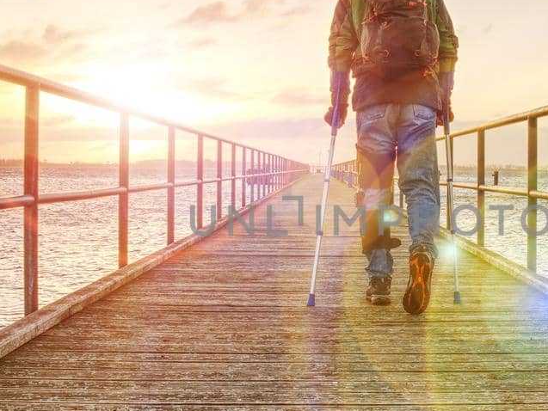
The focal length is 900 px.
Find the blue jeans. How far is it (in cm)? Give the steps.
Position in the image: (414, 176)
Edge pixels: (393, 271), (397, 103)
Size in pixels = √((397 - 393)² + (271 - 103)²) = 168 px
True size ≈ 79.8 cm
Distance = focal length × true size / size in pixels = 900 × 79.8 / 168 = 427.5 cm
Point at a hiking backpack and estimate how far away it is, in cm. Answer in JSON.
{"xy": [395, 27], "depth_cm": 395.5}
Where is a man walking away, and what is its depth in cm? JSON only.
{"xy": [393, 107], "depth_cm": 420.3}
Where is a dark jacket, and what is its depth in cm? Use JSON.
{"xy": [352, 41], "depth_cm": 425.2}
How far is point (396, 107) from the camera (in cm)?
420.3
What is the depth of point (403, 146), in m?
4.27
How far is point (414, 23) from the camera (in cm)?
395.3
